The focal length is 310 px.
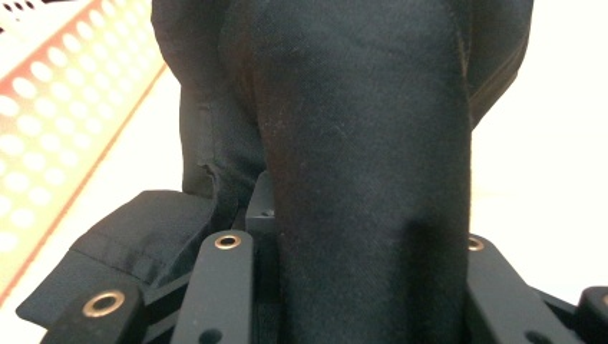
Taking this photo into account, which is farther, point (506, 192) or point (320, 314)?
point (506, 192)

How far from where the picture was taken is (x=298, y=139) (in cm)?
6.3

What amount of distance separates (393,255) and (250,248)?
37 mm

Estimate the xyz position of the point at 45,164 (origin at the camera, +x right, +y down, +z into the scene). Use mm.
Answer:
(-162, -5, 194)

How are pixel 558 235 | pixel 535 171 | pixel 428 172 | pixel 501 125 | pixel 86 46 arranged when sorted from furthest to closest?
pixel 86 46 > pixel 501 125 > pixel 535 171 > pixel 558 235 > pixel 428 172

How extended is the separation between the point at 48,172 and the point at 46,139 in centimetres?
2.1

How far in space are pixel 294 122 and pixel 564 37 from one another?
0.253 meters

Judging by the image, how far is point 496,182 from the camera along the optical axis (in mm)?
162

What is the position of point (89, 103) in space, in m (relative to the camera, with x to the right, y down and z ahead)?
(-0.153, -0.049, 0.221)

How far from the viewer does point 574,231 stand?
5.55 inches

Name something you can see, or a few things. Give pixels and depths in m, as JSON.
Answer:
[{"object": "black garment", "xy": [359, 108], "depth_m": 0.058}]

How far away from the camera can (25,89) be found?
0.180m

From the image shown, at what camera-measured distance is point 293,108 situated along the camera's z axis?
0.064 meters

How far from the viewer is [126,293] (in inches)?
2.44

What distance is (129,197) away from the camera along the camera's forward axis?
20.6cm

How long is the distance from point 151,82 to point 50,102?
95mm

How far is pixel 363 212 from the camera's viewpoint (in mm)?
58

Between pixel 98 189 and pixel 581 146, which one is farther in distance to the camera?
pixel 98 189
